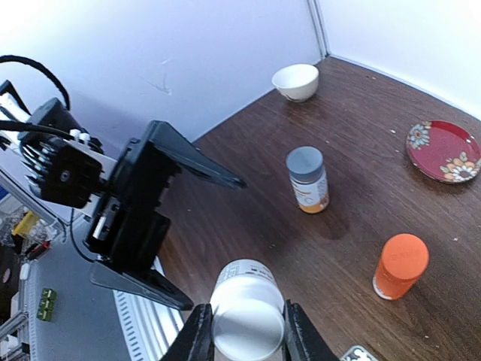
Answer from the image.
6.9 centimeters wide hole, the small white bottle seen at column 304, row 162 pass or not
Yes
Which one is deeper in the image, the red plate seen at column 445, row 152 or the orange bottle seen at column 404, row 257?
It's the red plate.
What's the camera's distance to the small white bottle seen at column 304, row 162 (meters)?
Approximately 0.35 meters.
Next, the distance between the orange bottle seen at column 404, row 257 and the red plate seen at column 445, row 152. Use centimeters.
Approximately 29 centimeters.
